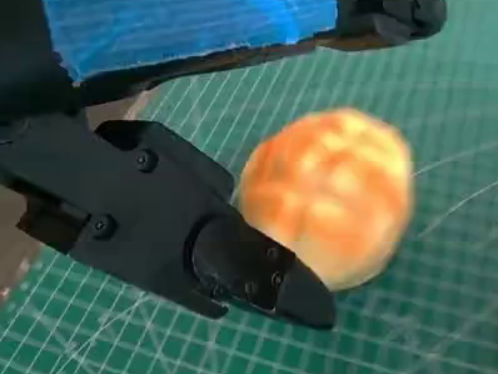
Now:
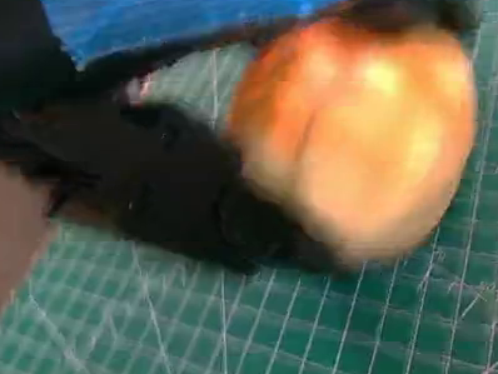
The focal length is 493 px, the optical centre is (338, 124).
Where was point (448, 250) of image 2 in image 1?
[384, 292]
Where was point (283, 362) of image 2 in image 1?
[259, 365]
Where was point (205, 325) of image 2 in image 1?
[195, 335]
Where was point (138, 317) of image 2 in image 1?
[133, 325]
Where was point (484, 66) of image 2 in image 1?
[418, 155]
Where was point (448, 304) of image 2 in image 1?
[382, 330]
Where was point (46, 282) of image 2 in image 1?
[39, 289]
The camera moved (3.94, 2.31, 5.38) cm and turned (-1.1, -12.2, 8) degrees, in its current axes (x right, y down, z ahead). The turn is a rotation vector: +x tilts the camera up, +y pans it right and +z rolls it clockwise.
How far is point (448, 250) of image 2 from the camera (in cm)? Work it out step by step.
In image 1: (384, 292)
Lens distortion: small
With the camera's turn undone = (384, 292) rotated by (1.1, 12.2, -8) degrees = (517, 274)
Disparity in x = 517 − 448 = 69 px
Pixels from centre = 517 − 338 = 179 px
Depth = (focal length × move right − pixels from centre × move ahead) ÷ disparity = (493 × 3.94 − 179 × 5.38) ÷ 69 = (1942.42 − 963.02) ÷ 69 = 979.4 ÷ 69 = 14.2 cm
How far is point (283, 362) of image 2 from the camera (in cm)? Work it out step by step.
In image 1: (259, 365)
Lens distortion: small
With the camera's turn undone = (259, 365) rotated by (1.1, 12.2, -8) degrees = (398, 354)
Disparity in x = 398 − 283 = 115 px
Pixels from centre = 398 − 338 = 60 px
Depth = (focal length × move right − pixels from centre × move ahead) ÷ disparity = (493 × 3.94 − 60 × 5.38) ÷ 115 = (1942.42 − 322.8) ÷ 115 = 1619.62 ÷ 115 = 14.1 cm
